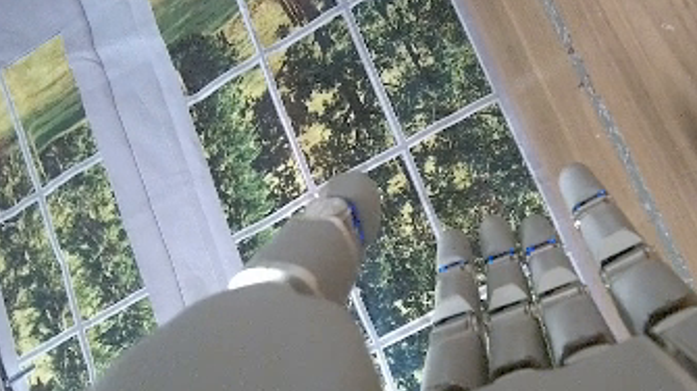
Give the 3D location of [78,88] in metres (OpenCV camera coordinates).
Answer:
(-0.377, -0.134, 0.822)

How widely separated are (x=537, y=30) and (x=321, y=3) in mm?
404

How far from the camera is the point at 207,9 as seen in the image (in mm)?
758

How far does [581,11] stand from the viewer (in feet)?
0.834

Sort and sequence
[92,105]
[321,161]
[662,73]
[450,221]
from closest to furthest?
[662,73] < [450,221] < [321,161] < [92,105]

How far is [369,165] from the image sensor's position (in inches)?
24.37

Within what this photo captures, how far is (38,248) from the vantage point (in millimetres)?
805

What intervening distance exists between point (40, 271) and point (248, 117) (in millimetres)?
381

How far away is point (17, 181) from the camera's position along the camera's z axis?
33.07 inches

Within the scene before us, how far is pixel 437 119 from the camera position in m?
0.598

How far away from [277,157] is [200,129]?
12.3cm

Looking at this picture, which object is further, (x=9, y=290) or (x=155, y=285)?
(x=9, y=290)

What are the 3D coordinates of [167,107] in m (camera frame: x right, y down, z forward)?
(-0.239, -0.107, 0.753)

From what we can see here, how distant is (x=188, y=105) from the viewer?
0.741 m

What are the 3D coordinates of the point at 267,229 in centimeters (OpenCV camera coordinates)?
(-10.0, 4.5, 65.7)

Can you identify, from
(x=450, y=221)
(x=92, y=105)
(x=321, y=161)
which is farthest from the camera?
(x=92, y=105)

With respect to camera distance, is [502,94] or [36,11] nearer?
[502,94]

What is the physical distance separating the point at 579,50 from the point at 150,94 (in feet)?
2.099

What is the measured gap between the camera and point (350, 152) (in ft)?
2.073

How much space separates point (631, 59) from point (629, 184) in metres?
0.090

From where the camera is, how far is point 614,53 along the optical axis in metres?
0.228

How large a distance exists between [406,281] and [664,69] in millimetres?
418
